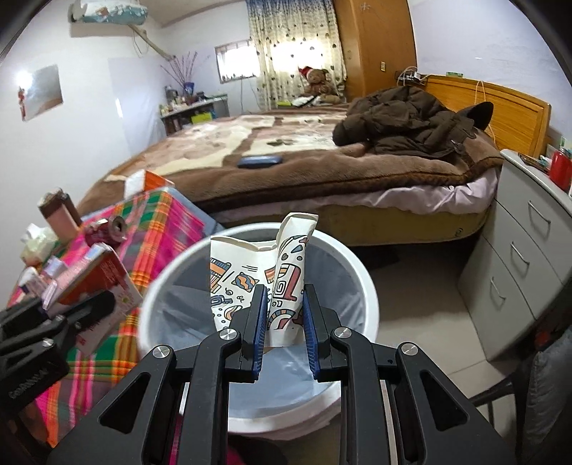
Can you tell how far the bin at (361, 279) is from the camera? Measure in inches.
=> 7.7
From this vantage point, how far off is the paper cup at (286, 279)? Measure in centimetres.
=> 11.3
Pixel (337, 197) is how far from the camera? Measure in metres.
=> 0.539
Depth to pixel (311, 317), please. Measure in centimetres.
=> 9.2
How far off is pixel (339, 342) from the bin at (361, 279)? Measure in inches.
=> 5.3
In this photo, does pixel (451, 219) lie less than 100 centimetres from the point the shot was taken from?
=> yes
